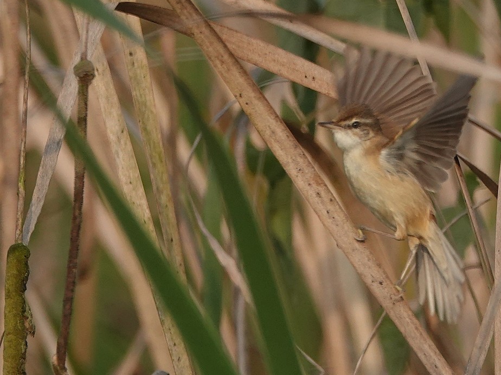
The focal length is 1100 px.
- Give me the depth of the vertical stem at (23,123). Round it.
- ~47 centimeters
- Give me the depth of the dry reed leaf at (57,133). Round it.
- ~51 centimeters
- What is the Euclidean distance between the dry reed leaf at (57,133) and the vertical stem at (23,123)? Round it.
- ~4 centimeters
- Where along the depth axis is the bird at (404,160), counting from the camera? Round it.
- ~62 centimeters
- Not the pixel distance, the real one: how far is the bird at (404,160) from the point at (411,233)? Round it.
- ~5 centimeters
- Which is farther from the spot the photo was taken from, the point at (294,164) or the point at (430,277)?
- The point at (430,277)
- Say how far the point at (294,164) is from the point at (430,277). Round it.
- ~20 centimeters
